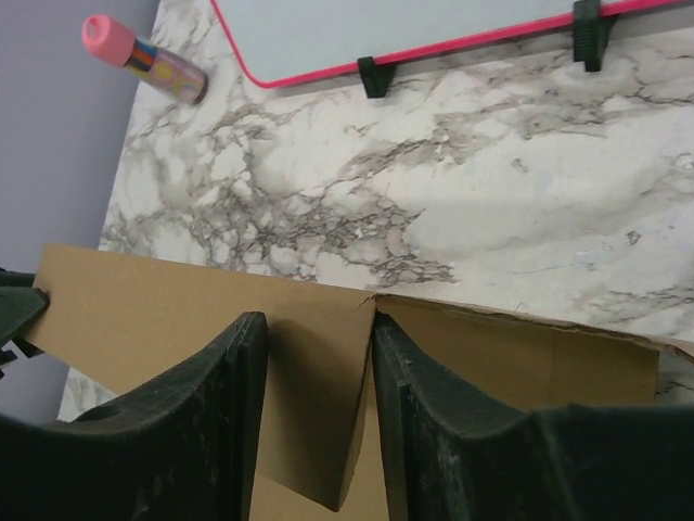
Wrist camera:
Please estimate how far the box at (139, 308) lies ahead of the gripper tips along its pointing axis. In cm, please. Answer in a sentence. The forward distance from the fingertips along the tool axis to the box at (139, 308) is 3.3 centimetres.
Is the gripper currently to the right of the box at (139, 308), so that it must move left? Yes.
